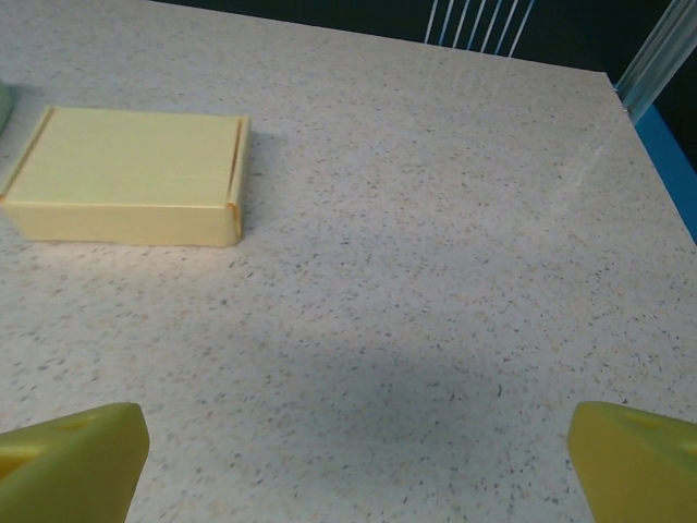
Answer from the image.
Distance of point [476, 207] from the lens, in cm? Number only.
37.4
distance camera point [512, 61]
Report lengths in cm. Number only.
54.1
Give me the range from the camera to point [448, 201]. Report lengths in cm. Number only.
37.5
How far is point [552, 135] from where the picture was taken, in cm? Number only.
45.3
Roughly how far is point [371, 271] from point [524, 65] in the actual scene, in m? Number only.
0.395
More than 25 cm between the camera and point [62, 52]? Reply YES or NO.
YES.
